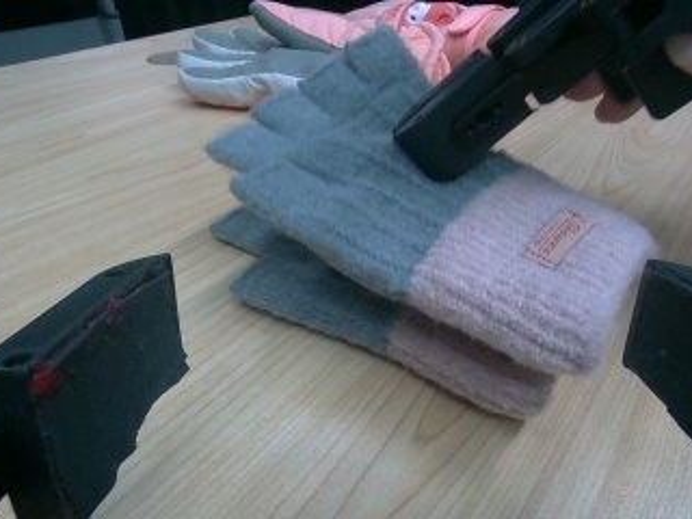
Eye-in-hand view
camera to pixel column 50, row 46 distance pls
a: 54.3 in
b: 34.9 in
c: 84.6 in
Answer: a
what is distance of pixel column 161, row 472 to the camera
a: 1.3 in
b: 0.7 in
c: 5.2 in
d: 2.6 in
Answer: c
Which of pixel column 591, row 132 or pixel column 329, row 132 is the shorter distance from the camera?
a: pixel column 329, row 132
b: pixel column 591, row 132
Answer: a
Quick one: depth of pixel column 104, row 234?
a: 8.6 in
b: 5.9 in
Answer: a
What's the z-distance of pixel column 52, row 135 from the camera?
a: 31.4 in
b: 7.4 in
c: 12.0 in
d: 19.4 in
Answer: c
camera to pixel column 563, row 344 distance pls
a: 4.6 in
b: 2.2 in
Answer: a
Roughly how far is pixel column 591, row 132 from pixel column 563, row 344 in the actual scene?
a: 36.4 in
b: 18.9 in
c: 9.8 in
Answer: c
